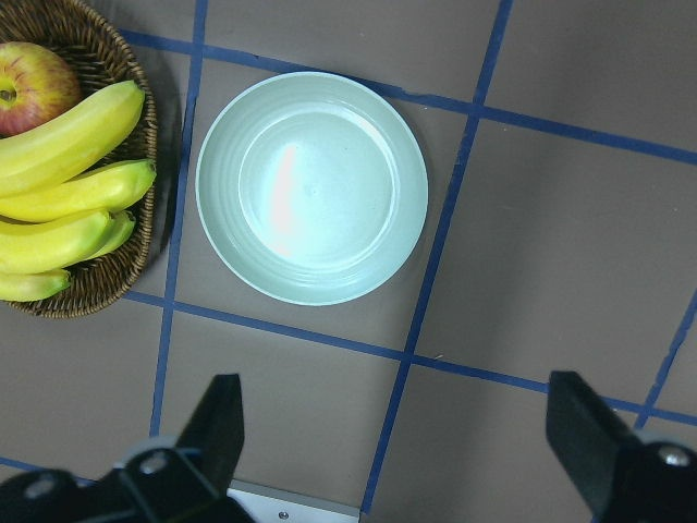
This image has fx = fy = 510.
The spot at (351, 442) has a depth from the camera of 52.7 centimeters.
In the depth comparison of the spot at (52, 106) and the spot at (514, 432), the closer one is the spot at (52, 106).
The spot at (351, 442) lies at a distance from the spot at (52, 106) of about 40.5 centimeters.
Relative to the camera, the spot at (334, 289) sits at a depth of 45.9 centimeters.
